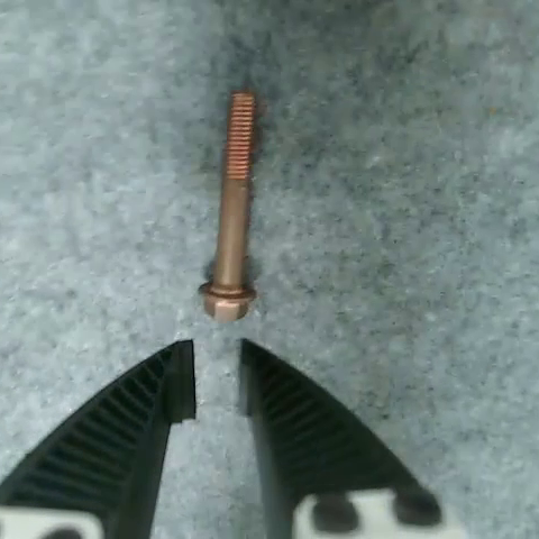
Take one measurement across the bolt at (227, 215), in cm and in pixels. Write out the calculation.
Real size ≈ 7.2 cm
Endpoints: (227, 320), (229, 106)
Size in the image = sqrt((229 - 227)^2 + (320 - 106)^2) = 214 px
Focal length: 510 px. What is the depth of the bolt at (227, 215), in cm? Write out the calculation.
Depth = focal length * real size / size in the image = 510 * 7.2 / 214 = 17.2 cm
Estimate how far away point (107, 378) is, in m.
0.200
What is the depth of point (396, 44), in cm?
16.2
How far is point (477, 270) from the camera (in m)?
0.188
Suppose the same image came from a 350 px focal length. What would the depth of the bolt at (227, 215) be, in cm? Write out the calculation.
Depth = focal length * real size / size in the image = 350 * 7.2 / 214 = 11.8 cm
